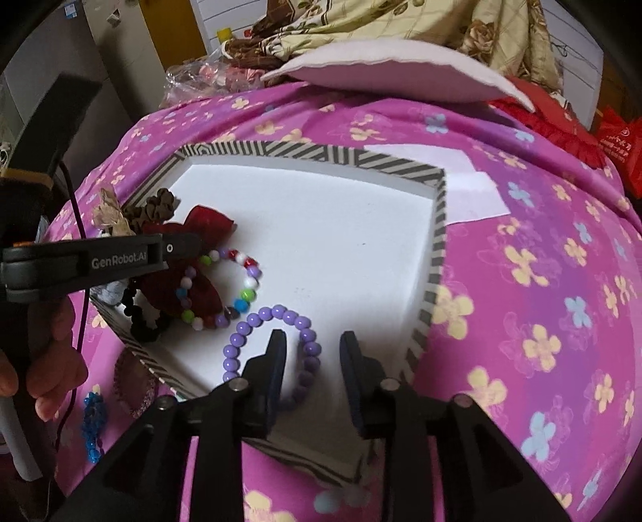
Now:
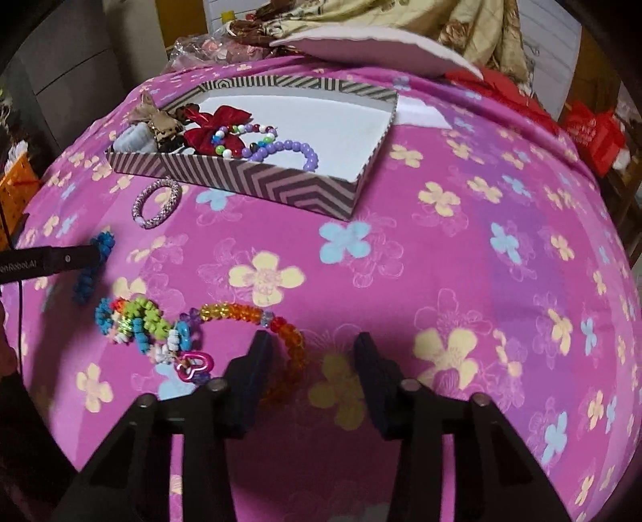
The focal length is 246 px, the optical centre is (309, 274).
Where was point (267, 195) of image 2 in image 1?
hidden
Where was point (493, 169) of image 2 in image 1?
[557, 291]
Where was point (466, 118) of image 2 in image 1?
[519, 177]
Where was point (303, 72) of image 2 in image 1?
[308, 113]
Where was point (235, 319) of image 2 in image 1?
out of view
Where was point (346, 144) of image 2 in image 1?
[364, 301]
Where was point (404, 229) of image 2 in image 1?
hidden
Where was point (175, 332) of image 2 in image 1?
out of view
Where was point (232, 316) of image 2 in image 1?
out of view
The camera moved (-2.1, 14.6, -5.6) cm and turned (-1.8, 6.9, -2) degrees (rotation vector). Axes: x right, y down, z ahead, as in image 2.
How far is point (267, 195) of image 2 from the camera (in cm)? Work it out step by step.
In image 1: hidden, so can't triangulate
Depth by eye: about 17.8 cm
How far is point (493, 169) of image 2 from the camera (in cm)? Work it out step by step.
In image 1: (557, 291)
Lens distortion: too large to triangulate
Depth by eye: about 21.7 cm
